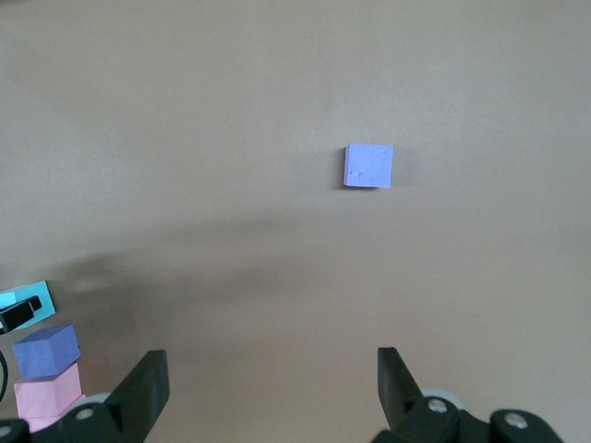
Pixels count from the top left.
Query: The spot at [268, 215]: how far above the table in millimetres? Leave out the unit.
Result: 0
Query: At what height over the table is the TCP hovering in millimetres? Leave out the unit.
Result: 412
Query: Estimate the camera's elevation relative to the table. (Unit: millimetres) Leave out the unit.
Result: 566
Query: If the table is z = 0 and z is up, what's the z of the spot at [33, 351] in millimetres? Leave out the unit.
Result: 71
